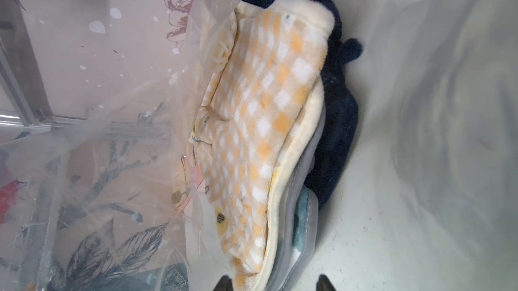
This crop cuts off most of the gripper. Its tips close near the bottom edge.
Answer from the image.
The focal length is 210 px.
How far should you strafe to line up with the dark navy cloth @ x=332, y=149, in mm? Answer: Right 51 mm.
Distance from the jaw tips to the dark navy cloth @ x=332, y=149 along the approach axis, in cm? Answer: Approximately 10.1 cm.
